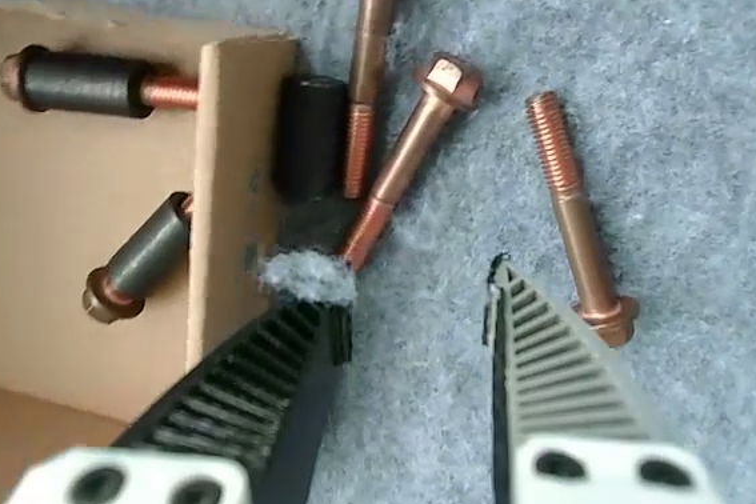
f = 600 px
Set the gripper width for the black sleeve @ (310, 136): how wide is it? Report lengths in cm. No need to be exact. Digits only.
2
What's the range from the camera to the cardboard box @ (232, 178)? Report lengths in cm. No need to be exact. Digits only.
15
Looking at this picture, how long is the black sleeve @ (310, 136)? Report lengths in cm. No need to be exact. Digits only.
4
